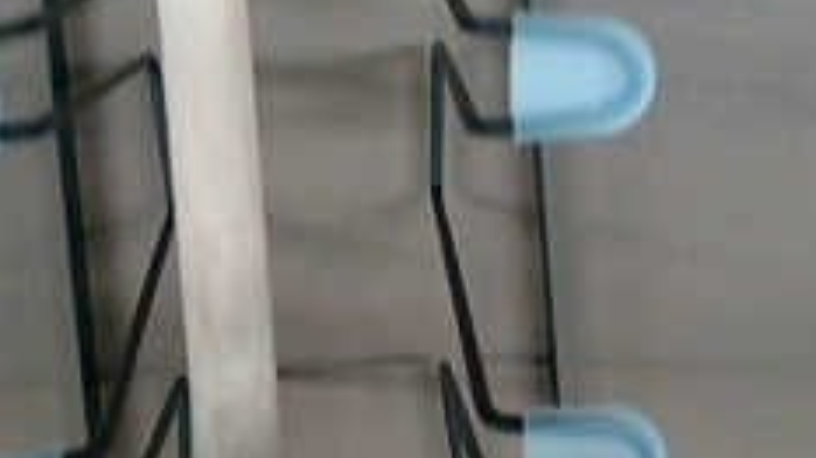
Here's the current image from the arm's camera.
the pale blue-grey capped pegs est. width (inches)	1.0
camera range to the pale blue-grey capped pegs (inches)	9.0
